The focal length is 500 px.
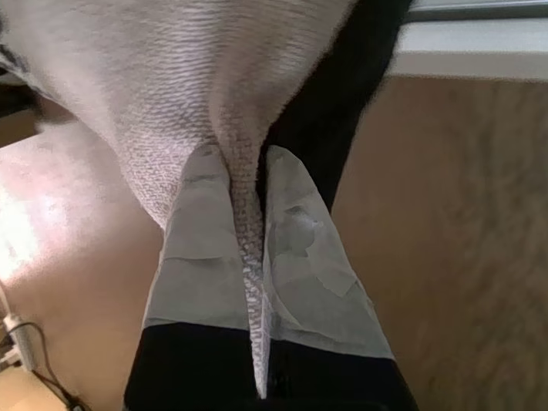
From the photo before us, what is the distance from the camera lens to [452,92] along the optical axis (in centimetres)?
33.1

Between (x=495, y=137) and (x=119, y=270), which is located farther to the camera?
(x=119, y=270)

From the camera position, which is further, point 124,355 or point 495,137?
point 124,355

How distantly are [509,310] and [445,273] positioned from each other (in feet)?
0.155

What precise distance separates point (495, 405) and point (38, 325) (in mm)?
1173

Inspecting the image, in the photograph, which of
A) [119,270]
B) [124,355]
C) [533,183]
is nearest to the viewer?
[533,183]

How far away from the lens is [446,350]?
43.0cm

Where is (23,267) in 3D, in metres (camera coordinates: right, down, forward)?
(-0.598, 0.149, 1.113)

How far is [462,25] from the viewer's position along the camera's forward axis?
0.247 meters

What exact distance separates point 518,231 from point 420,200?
0.211 ft

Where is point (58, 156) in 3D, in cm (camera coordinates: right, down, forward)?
(-34.0, -7.6, 73.9)

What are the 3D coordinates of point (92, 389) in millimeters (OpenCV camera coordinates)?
(-443, 448, 1168)

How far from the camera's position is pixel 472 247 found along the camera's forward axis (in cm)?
37.3

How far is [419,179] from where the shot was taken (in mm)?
374

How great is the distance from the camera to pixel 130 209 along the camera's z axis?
0.670m

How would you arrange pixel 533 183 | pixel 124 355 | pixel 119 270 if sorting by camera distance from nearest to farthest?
pixel 533 183, pixel 119 270, pixel 124 355

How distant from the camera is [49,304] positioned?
110.5 cm

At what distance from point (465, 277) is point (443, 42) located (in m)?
0.194

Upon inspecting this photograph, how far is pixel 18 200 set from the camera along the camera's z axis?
0.929 metres

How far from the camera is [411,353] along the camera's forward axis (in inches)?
17.85

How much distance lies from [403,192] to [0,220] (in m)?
0.999

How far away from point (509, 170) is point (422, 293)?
0.128 m

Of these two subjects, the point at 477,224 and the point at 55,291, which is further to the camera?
the point at 55,291
